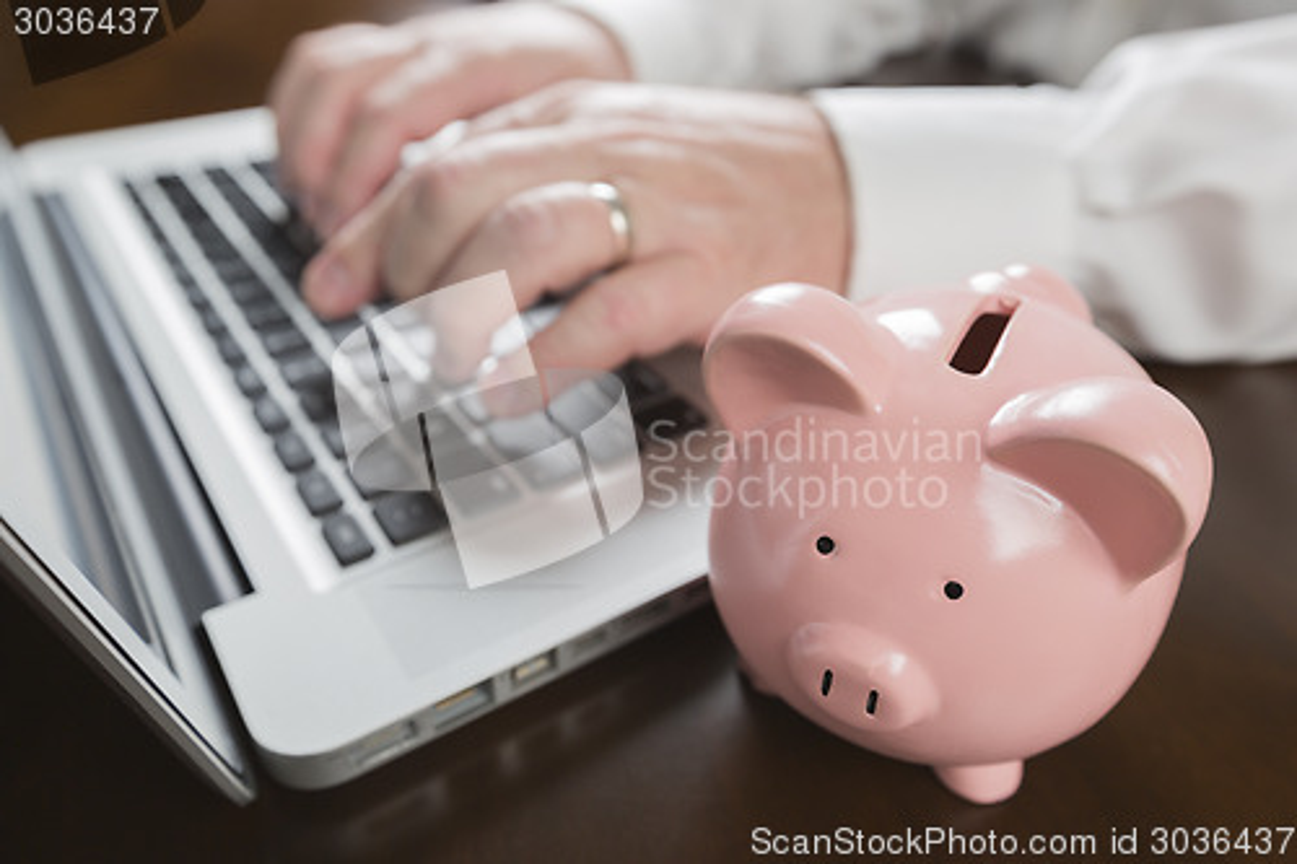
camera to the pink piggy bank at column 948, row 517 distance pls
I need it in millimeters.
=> 318 mm, roughly.
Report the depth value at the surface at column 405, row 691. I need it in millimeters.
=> 367 mm.
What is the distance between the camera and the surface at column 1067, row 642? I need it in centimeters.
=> It's 32.4 cm away.
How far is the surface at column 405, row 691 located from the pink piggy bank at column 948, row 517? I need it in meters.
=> 0.143 m
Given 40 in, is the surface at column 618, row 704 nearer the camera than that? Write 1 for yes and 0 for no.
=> 1
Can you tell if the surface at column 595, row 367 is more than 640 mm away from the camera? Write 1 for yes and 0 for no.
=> 0
